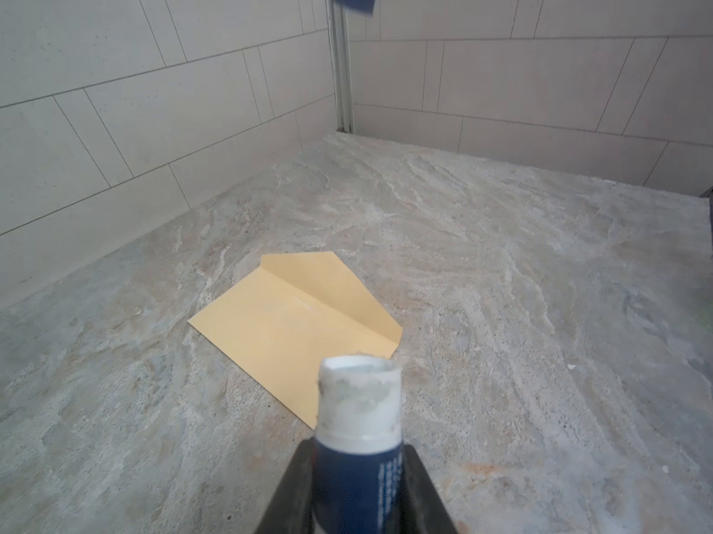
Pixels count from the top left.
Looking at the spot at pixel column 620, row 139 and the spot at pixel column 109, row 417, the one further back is the spot at pixel column 620, row 139.
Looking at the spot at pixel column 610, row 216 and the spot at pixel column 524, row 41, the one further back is the spot at pixel column 524, row 41.
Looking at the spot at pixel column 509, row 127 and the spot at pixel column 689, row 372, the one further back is the spot at pixel column 509, row 127.
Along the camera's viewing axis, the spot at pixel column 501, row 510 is 7.9 inches out.
